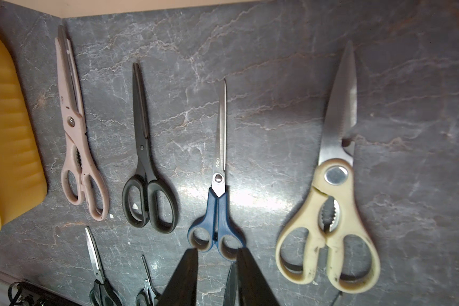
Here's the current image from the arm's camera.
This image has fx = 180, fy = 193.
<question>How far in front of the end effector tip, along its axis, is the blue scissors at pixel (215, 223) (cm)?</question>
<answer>To be level with the blue scissors at pixel (215, 223), the gripper must still advance 8.2 cm.</answer>
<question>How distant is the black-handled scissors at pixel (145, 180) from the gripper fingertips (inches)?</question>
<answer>The distance separating the black-handled scissors at pixel (145, 180) from the fingertips is 5.4 in.</answer>
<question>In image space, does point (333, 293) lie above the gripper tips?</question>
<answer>No.</answer>
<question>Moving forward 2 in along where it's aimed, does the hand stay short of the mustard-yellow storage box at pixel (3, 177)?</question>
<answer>yes</answer>
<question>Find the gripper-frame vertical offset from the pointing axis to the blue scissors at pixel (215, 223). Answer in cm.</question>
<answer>The gripper's vertical error to the blue scissors at pixel (215, 223), expressed in its own frame, is 5.9 cm down.</answer>
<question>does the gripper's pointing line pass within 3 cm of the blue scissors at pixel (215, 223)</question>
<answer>no</answer>
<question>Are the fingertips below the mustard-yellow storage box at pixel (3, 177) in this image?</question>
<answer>Yes.</answer>
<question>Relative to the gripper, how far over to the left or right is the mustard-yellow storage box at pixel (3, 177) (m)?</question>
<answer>The lateral move that lines the hand up with the mustard-yellow storage box at pixel (3, 177) is 0.250 m to the left.</answer>
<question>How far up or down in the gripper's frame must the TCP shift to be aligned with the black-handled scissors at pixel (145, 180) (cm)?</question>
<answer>The up/down offset of the black-handled scissors at pixel (145, 180) from the tool axis, in the gripper's own frame, is 2.6 cm down.</answer>
